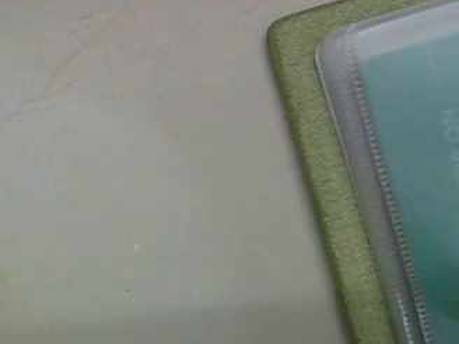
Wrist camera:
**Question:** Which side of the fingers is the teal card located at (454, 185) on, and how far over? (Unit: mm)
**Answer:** 44 millimetres to the right

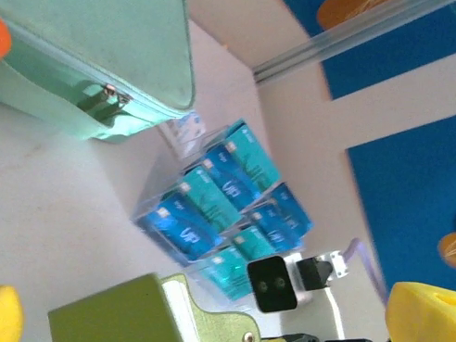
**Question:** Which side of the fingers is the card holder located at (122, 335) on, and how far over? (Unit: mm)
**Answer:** 34 millimetres to the left

